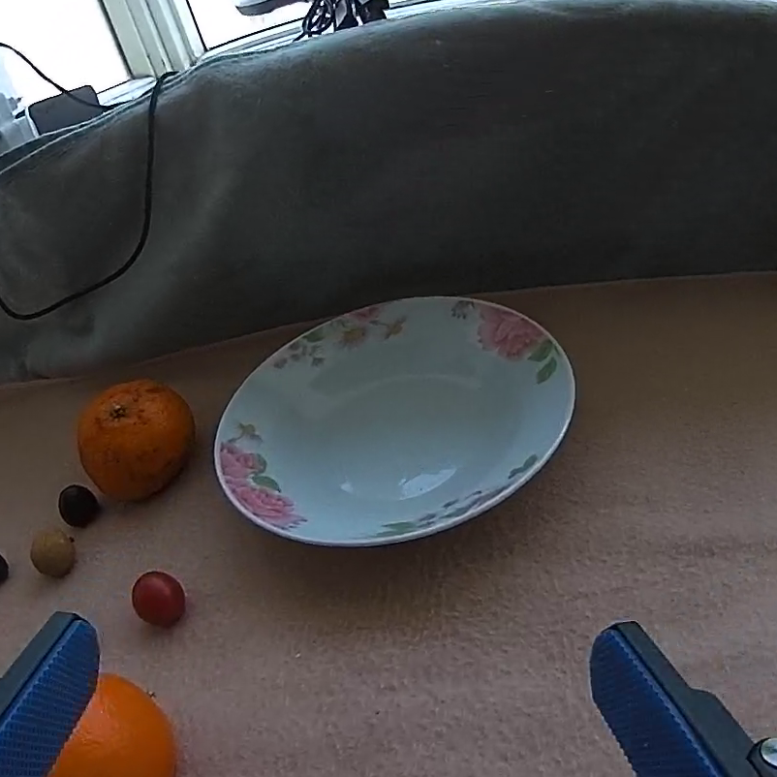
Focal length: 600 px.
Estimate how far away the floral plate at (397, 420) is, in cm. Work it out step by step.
Actual size: about 17.5 cm
Edges: (216, 461), (573, 382)
Size in pixels = sqrt((573 - 216)^2 + (461 - 382)^2) = 366 px
Depth = focal length * actual size / size in pixels = 600 * 17.5 / 366 = 28.7 cm
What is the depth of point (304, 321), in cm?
39.0
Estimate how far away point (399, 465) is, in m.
0.29
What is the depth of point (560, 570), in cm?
22.3
